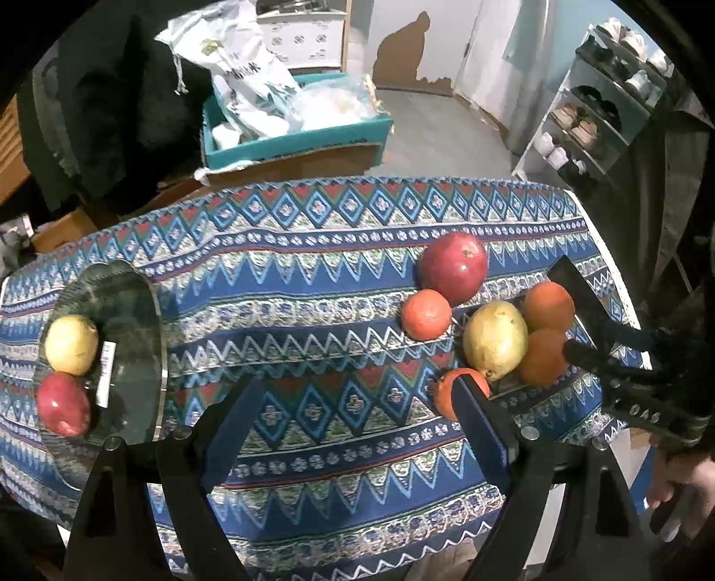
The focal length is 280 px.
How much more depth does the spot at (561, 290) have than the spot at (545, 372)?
Approx. 3.6 cm
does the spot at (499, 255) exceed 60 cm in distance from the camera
No
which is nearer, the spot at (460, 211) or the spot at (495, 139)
The spot at (460, 211)
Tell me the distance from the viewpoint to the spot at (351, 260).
Approx. 27.9 cm
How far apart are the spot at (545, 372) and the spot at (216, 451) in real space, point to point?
Approx. 26.6 cm
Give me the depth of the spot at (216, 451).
Approx. 6.7 cm
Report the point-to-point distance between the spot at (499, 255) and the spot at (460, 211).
Approx. 7.6 cm
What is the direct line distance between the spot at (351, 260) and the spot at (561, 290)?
Approx. 24.1 cm
